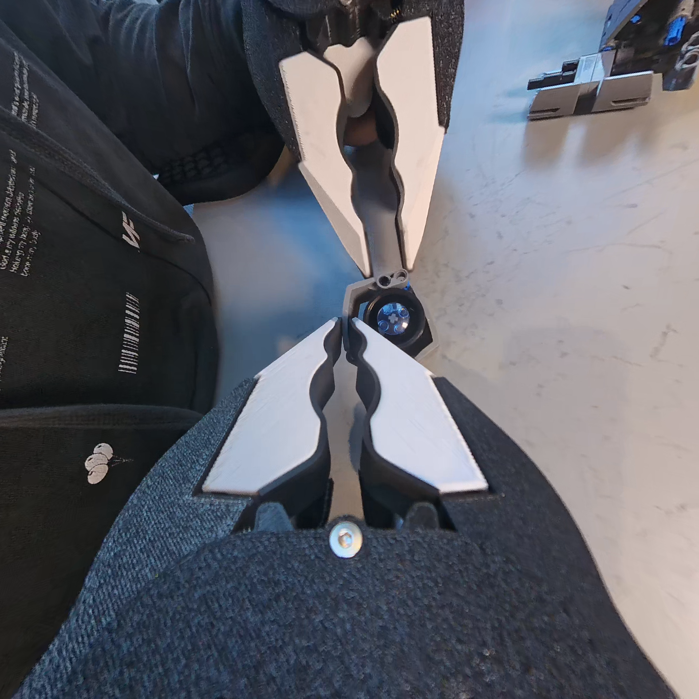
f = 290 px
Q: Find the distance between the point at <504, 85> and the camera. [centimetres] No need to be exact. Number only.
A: 20
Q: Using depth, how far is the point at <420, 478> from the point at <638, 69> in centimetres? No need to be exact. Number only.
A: 24
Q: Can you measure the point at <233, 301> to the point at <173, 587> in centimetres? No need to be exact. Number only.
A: 22
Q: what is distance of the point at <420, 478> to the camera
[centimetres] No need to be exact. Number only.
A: 7
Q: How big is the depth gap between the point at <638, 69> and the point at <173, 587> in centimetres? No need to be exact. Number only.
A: 11
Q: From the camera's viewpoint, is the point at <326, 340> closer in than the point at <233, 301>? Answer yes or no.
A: Yes
